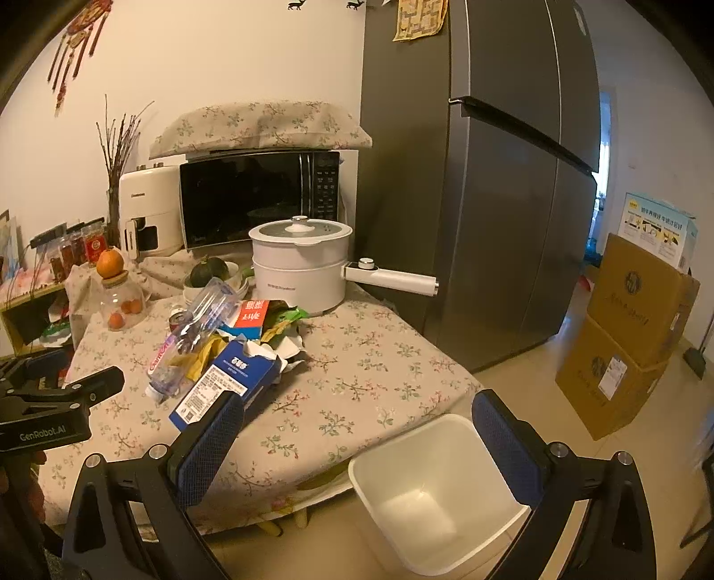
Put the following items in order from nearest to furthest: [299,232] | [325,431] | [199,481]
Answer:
[199,481]
[325,431]
[299,232]

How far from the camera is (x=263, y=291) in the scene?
586 millimetres

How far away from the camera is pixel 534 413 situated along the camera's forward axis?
28.94 inches

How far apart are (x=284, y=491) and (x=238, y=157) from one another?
73.5 centimetres

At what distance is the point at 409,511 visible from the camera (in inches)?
18.63

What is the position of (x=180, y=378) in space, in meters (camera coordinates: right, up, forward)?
(-0.289, -0.104, 0.370)

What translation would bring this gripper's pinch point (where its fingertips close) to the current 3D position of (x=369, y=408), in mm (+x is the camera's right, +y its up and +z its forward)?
(14, -101, 254)

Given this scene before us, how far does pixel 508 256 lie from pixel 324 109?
64.9cm

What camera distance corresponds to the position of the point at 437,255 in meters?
0.66

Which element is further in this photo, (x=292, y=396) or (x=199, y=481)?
(x=292, y=396)

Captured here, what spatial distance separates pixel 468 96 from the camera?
0.42 m

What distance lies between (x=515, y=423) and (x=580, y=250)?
1.21 meters

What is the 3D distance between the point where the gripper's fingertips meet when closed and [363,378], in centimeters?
31.9

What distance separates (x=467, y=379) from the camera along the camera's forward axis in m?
0.44

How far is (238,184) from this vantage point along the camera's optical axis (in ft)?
2.02

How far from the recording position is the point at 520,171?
553 millimetres

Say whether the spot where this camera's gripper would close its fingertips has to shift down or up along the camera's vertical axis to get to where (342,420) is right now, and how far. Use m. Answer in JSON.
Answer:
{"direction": "down", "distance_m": 0.111}

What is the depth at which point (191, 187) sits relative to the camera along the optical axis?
56.6cm

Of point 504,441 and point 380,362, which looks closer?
point 504,441

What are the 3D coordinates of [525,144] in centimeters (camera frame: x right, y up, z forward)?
(43.4, 44.1, 51.8)

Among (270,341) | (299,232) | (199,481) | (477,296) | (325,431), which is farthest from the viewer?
(477,296)

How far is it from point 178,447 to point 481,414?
0.366 feet

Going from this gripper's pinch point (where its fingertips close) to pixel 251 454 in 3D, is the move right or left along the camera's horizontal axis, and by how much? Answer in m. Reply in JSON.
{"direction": "left", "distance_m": 0.136}

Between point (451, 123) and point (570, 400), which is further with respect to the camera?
point (570, 400)

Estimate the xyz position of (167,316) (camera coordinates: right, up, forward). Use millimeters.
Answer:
(-478, -5, 567)

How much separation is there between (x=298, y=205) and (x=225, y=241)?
0.23m

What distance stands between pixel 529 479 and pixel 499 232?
2.266 ft
